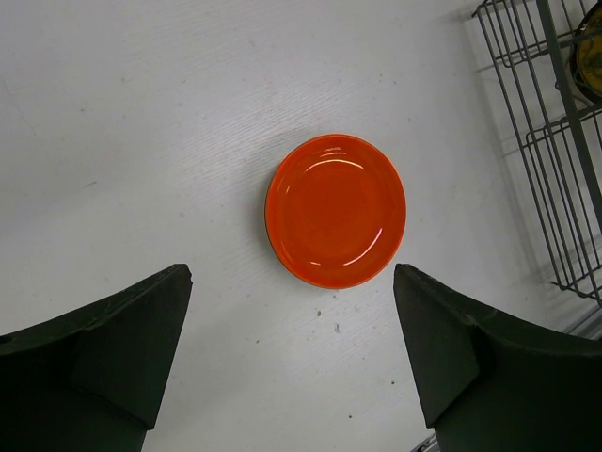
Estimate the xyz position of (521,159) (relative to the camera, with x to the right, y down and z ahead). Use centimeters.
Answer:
(27.7, -9.1, 46.4)

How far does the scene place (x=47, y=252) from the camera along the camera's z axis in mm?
313

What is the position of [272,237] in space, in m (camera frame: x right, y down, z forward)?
(-0.029, 0.006, 0.337)

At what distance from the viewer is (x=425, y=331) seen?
0.110 m

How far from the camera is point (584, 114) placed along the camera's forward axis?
0.471m

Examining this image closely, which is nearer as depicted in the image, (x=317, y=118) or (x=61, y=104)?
(x=61, y=104)

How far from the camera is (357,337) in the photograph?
40.5 centimetres

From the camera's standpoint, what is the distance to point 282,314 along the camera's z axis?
14.89 inches

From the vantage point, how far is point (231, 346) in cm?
36.4

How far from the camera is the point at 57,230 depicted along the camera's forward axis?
0.315 m

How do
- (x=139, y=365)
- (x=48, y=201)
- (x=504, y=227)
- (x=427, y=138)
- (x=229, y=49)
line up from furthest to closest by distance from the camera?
(x=504, y=227), (x=427, y=138), (x=229, y=49), (x=48, y=201), (x=139, y=365)

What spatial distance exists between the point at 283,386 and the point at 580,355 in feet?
1.206

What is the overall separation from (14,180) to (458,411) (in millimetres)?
363

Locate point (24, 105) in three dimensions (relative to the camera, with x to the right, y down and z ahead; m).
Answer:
(-0.233, -0.105, 0.304)

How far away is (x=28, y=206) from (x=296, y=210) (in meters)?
0.232

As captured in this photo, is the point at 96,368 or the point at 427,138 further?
the point at 427,138

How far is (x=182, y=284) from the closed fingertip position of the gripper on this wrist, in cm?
4.2

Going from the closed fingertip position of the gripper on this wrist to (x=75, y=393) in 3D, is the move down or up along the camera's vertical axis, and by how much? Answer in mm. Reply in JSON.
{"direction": "down", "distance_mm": 17}

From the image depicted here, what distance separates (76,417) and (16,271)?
0.989 ft

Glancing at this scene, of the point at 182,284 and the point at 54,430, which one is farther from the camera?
the point at 182,284

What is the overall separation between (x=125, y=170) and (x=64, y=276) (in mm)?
106

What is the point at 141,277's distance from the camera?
33.7cm

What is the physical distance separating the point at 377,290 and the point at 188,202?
22.1 centimetres

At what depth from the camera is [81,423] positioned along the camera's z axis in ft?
0.256

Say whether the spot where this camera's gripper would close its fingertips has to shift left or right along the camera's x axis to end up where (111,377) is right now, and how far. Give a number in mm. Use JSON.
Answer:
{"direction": "left", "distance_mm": 41}

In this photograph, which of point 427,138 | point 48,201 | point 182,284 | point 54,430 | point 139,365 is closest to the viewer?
point 54,430

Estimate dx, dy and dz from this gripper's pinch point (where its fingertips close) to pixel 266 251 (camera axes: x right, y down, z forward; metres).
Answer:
(-0.031, 0.004, 0.221)
